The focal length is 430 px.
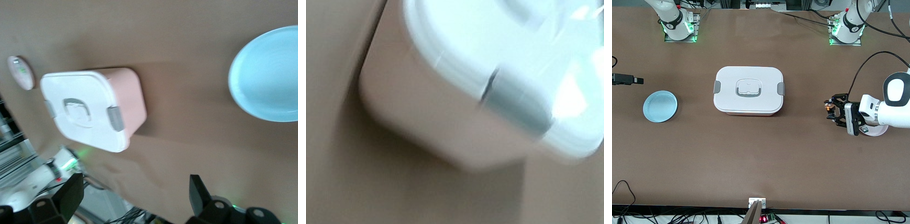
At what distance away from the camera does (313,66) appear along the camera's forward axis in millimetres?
424

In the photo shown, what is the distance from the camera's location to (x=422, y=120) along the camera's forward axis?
41.4cm

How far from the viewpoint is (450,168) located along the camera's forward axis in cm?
49.4

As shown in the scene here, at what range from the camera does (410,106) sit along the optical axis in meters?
0.397

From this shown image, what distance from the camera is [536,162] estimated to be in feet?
1.961

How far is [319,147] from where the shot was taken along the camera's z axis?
39.7 cm

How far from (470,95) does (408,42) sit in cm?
6.5

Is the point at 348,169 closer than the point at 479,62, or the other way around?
the point at 479,62

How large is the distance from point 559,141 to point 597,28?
18.0 centimetres

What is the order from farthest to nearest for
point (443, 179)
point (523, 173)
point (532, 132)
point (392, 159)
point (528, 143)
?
point (523, 173) > point (443, 179) > point (392, 159) > point (528, 143) > point (532, 132)

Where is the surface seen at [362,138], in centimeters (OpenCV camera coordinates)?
(-9.5, 2.7, 43.1)

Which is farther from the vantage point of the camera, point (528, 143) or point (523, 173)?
point (523, 173)

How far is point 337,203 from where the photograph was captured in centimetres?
38.8

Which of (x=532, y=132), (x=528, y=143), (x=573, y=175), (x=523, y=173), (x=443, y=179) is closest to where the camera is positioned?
(x=532, y=132)

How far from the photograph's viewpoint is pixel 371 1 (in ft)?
1.678

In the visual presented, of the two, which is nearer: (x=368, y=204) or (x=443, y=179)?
(x=368, y=204)

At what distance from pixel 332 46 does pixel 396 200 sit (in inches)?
6.96

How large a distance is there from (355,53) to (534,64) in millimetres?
199

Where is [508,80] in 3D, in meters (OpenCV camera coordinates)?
(0.043, -0.026, 0.353)

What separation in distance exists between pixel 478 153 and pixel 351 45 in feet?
0.598

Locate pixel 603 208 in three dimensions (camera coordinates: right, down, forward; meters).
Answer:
(0.216, 0.141, 0.662)

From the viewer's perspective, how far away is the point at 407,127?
442mm

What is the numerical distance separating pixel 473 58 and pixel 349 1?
0.225m
